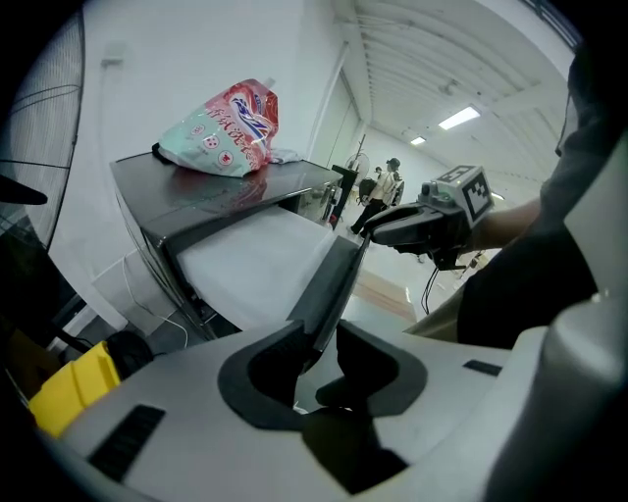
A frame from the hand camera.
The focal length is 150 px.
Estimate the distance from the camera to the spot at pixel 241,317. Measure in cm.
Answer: 12.0 centimetres
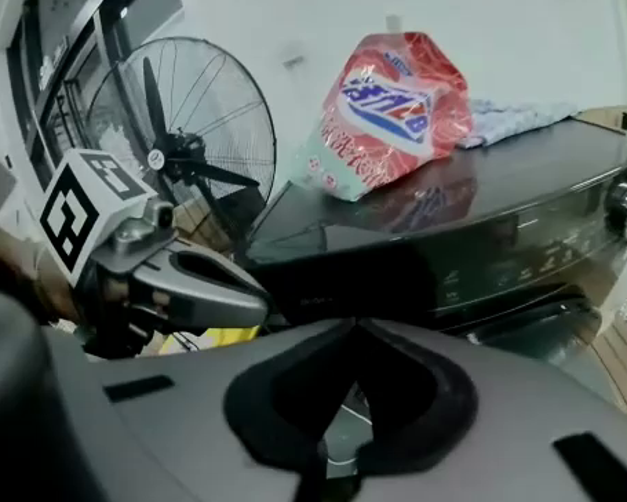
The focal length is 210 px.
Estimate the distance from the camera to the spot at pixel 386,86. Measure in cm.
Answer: 20.8 centimetres
